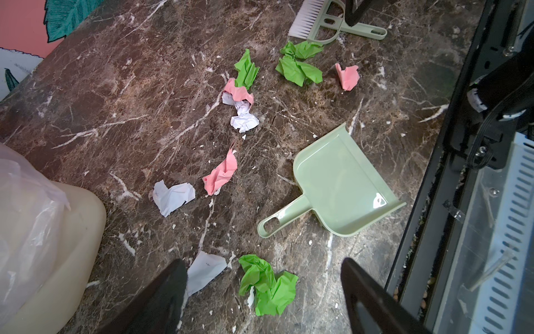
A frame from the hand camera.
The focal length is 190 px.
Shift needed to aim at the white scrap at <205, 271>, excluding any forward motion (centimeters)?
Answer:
7.0cm to the left, then 13.9cm down.
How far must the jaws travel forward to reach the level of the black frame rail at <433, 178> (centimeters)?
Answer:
16.0cm.
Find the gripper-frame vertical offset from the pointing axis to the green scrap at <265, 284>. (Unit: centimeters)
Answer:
12.4cm down.
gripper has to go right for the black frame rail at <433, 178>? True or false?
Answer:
True.
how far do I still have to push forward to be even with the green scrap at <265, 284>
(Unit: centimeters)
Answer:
6.9cm.
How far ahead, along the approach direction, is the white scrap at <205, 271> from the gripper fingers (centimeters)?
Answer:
9.6cm.
